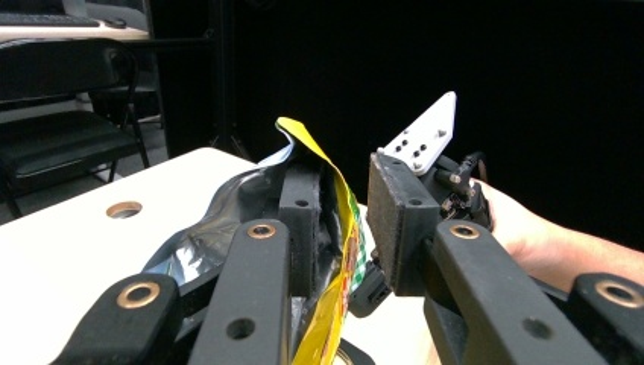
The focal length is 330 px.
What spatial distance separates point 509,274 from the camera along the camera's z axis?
0.202 feet

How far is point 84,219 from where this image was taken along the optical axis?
1.539 feet

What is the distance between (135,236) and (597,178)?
97.1 cm

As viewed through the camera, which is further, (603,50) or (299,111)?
(299,111)

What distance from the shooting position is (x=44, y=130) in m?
1.181

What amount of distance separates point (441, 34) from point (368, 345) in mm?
824

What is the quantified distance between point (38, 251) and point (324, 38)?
97.3 centimetres

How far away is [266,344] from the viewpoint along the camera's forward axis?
0.048 meters

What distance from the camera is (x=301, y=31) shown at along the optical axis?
1153mm

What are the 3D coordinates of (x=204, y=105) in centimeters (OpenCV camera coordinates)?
(-55.9, -36.8, 158.5)

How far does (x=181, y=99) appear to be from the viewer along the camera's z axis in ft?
4.965

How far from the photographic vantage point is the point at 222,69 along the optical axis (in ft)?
4.712

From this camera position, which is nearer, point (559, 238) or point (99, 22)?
point (559, 238)

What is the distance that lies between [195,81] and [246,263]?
1619mm

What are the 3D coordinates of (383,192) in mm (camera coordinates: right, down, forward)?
(19, 3, 98)

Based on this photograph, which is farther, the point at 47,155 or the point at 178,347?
the point at 47,155

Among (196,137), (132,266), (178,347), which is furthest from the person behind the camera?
(196,137)

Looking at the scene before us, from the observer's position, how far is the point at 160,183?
0.574 m

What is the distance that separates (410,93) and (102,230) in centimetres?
84.7

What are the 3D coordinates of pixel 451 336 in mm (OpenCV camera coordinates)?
(27, 32, 68)

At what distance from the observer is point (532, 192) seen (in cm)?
87.1

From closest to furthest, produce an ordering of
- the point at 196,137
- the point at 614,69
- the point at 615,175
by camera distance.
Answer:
the point at 614,69, the point at 615,175, the point at 196,137

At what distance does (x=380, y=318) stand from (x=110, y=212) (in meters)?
0.415
